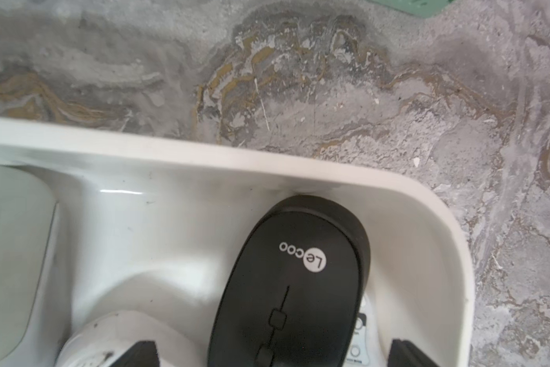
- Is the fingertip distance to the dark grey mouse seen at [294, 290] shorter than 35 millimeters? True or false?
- true
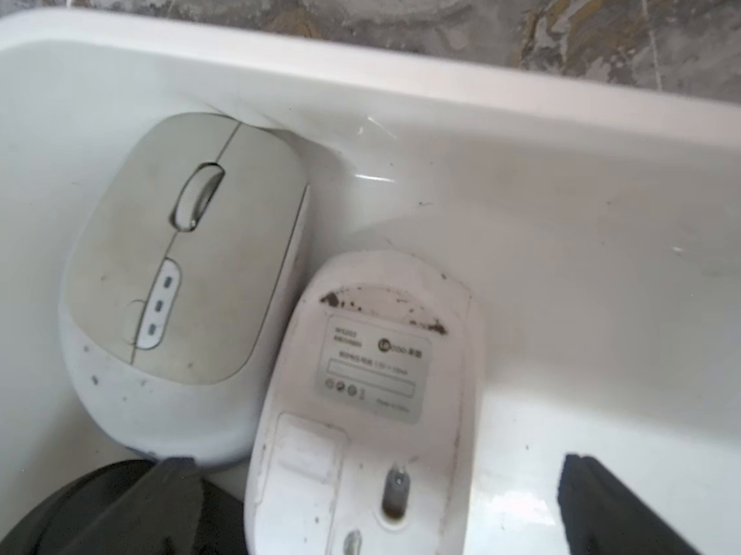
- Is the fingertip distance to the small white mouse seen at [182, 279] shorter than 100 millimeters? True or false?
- true
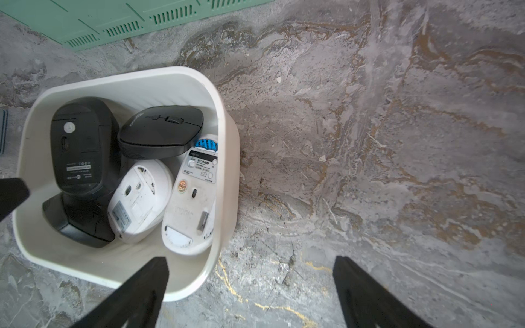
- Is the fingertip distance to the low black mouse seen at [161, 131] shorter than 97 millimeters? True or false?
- false
